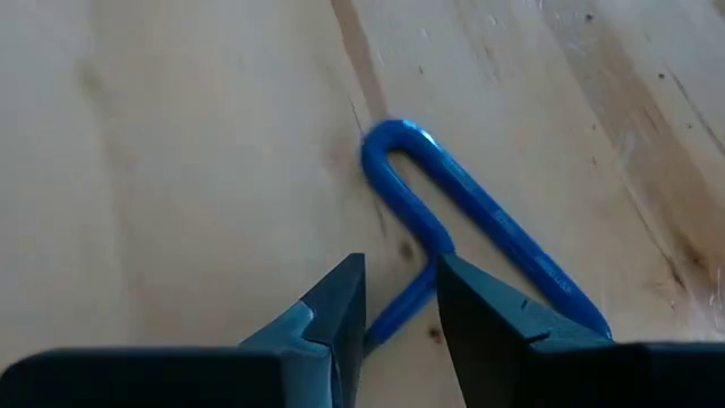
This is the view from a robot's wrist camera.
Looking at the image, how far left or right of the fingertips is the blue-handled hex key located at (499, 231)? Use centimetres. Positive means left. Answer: -3.2
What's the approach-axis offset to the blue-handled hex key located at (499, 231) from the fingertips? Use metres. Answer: 0.013
